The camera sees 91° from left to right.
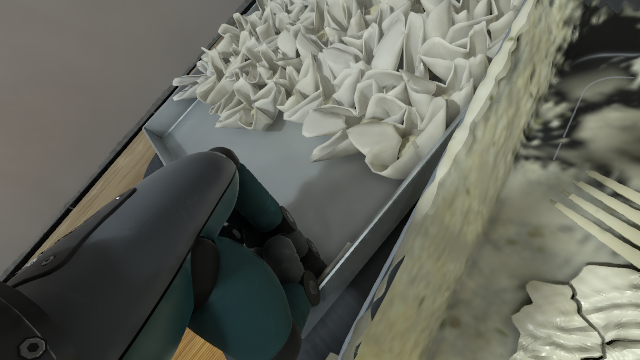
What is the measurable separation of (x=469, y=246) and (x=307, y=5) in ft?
0.969

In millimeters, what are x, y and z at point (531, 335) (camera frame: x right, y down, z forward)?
(85, 63, 126)

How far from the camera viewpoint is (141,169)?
78.9cm

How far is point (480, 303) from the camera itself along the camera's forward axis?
0.145m

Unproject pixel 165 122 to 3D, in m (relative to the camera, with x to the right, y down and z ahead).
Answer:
(-0.193, -0.072, 0.393)

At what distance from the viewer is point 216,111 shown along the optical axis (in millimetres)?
312

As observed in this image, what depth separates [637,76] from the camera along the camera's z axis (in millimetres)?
159

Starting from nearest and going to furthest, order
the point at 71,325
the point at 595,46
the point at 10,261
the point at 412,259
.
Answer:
1. the point at 71,325
2. the point at 412,259
3. the point at 595,46
4. the point at 10,261

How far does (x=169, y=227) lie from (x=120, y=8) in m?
0.934

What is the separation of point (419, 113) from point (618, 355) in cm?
13.3

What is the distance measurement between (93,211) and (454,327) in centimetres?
88.4

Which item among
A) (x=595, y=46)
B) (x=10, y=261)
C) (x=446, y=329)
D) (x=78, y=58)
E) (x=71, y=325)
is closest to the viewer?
(x=71, y=325)

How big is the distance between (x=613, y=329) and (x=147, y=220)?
164 millimetres

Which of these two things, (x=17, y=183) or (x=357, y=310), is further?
(x=17, y=183)

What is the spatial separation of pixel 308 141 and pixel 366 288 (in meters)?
0.129

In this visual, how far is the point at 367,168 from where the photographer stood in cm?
21.5

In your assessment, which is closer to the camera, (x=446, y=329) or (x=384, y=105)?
(x=446, y=329)

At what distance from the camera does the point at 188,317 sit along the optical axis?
0.083 m

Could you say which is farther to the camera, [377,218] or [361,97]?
[361,97]

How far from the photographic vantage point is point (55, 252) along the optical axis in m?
0.077

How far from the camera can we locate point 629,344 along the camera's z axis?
0.112m

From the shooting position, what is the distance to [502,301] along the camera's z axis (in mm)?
141

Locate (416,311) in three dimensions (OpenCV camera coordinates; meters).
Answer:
(0.040, 0.055, 0.131)
